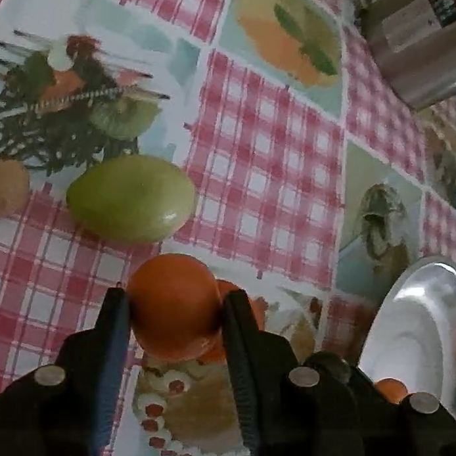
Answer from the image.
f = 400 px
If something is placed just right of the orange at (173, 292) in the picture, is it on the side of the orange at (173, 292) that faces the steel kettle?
yes
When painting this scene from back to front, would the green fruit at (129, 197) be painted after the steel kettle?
yes
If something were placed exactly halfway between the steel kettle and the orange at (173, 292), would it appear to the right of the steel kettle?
no
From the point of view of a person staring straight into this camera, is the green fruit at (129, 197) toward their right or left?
right
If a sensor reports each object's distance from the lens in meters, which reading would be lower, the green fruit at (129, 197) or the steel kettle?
the green fruit
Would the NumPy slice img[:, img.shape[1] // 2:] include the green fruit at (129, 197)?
no
